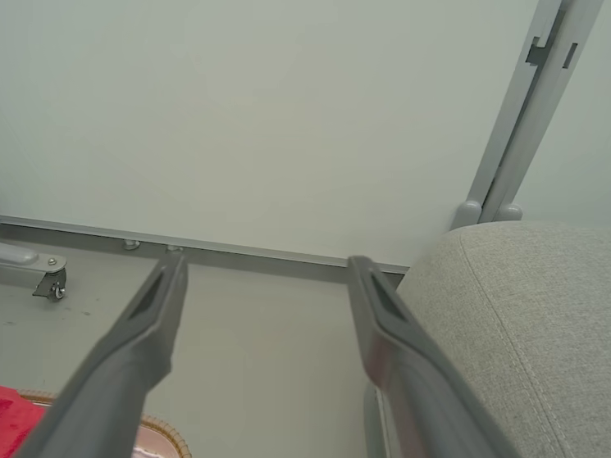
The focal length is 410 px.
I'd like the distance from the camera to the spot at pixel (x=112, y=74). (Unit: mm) 635 millimeters
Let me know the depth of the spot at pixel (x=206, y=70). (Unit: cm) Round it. 63 centimeters
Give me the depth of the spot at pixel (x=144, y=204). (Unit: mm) 766 millimeters
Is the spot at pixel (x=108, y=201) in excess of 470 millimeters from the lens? Yes
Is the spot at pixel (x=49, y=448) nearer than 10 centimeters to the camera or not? Yes
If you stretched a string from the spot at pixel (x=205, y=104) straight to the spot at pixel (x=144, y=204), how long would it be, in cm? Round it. 24 centimeters
